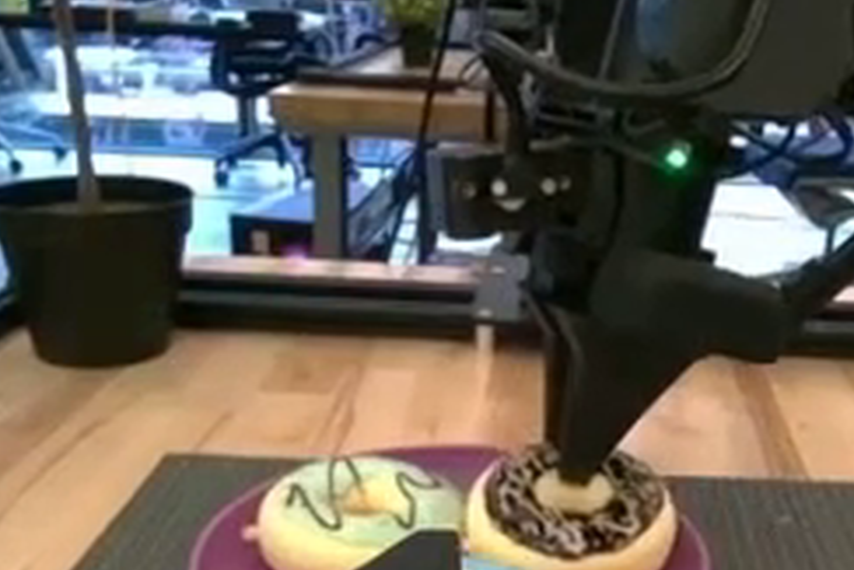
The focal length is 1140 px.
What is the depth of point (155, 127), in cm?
369.9
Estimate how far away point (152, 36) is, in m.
3.675
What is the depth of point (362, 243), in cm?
223.1
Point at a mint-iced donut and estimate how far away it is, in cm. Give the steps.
Position in the image: (351, 505)
Endpoints: (265, 549), (428, 476)
Span in the image = √((428 − 265)² + (549 − 476)²) = 179 px
Real span ≈ 7.4 cm
Depth = focal length × real span / span in the image = 1140 × 7.4 / 179 = 47.1 cm
